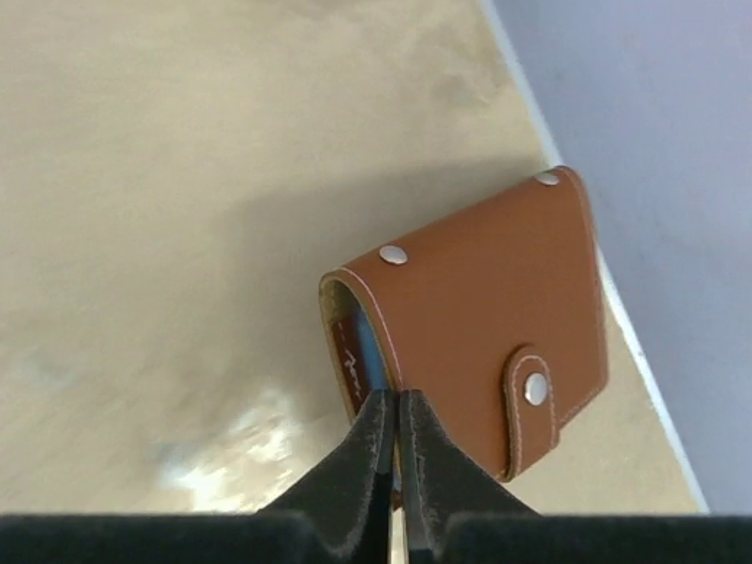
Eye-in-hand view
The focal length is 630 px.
the small brown leather card holder near (461,311) physical width = 3 in
